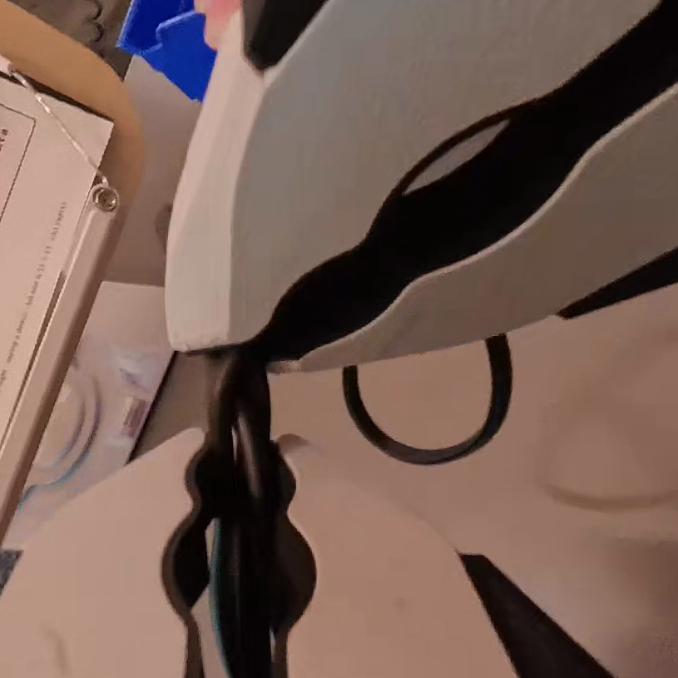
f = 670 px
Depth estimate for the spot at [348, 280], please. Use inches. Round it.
4 inches

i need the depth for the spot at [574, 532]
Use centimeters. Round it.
26 centimeters

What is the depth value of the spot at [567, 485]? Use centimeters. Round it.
27 centimeters

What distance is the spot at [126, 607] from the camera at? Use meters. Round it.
0.08 meters

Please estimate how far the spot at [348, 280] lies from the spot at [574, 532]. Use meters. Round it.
0.19 meters

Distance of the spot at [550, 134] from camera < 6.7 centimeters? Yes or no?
no

